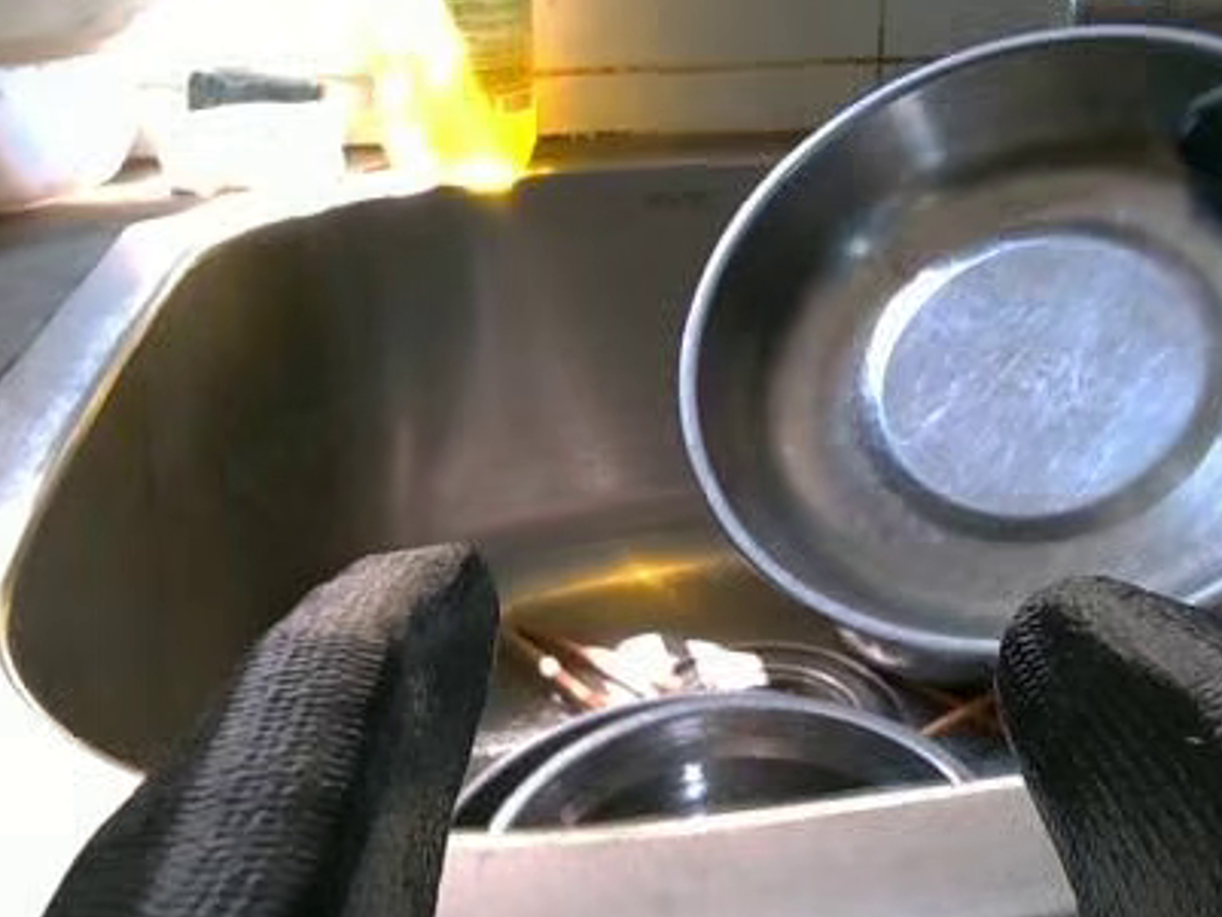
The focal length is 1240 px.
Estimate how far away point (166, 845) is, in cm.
6.2
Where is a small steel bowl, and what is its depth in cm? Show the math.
Position in the image: (681, 754)
Edge pixels: (539, 769), (918, 738)
Span in pixels = √((918 - 539)² + (769 - 738)²) = 380 px
Real span ≈ 13.0 cm
Depth = focal length · real span / span in pixels = 1240 · 13.0 / 380 = 42.4 cm
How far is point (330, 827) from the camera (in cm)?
6.4
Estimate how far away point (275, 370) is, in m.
0.477
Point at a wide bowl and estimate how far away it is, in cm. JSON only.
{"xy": [1001, 354], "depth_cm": 32.6}
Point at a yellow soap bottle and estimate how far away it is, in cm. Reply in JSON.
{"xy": [452, 19], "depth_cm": 52.7}
